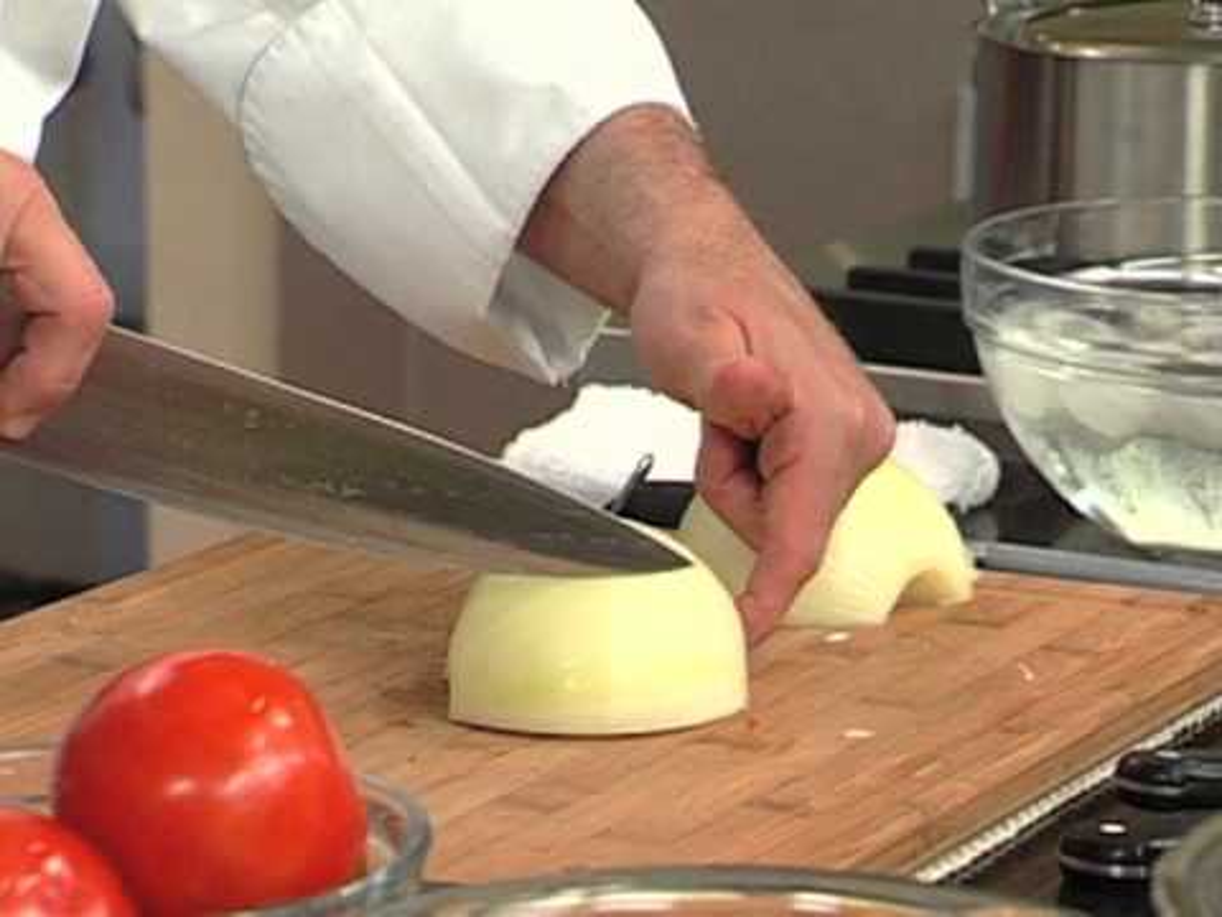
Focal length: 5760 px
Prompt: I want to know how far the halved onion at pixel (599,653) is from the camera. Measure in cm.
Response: 190.8 centimetres.

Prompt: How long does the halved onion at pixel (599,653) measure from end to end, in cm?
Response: 9.8 centimetres.

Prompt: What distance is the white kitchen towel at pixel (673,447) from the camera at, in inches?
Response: 84.1 inches.

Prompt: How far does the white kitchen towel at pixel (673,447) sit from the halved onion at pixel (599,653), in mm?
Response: 240 millimetres.

